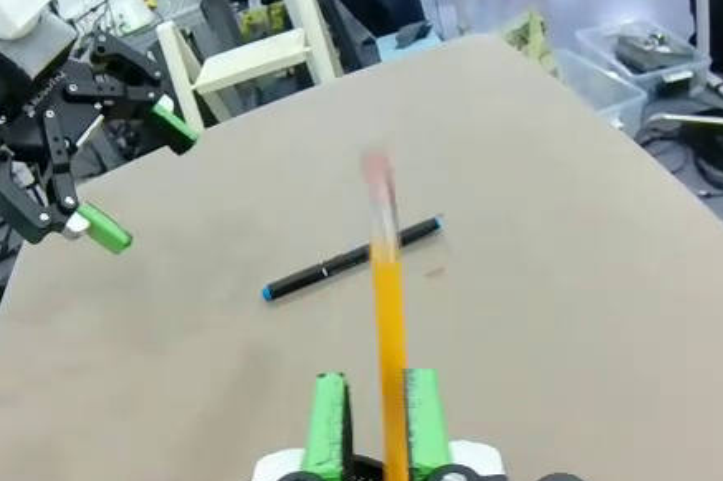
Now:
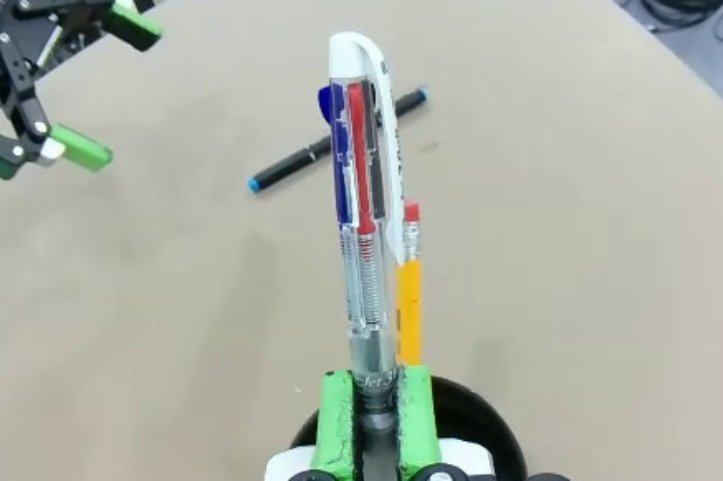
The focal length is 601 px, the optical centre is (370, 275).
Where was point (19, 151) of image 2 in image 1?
[45, 217]
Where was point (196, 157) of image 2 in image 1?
[221, 264]
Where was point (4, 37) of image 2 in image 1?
[49, 113]
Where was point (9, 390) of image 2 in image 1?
[8, 447]
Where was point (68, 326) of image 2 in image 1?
[75, 399]
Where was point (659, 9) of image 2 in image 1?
[713, 173]
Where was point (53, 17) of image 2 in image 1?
[98, 106]
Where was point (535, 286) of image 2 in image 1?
[521, 409]
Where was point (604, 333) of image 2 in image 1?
[587, 458]
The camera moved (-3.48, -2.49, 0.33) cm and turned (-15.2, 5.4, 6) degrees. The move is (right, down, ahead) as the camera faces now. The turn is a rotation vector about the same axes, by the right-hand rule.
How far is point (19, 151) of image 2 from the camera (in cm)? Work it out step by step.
Same point in image 1: (45, 217)
Lens distortion: too large to triangulate
Estimated depth ≈ 25.7 cm
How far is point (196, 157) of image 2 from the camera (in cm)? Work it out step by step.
Same point in image 1: (221, 264)
Lens distortion: too large to triangulate
Estimated depth ≈ 41.8 cm
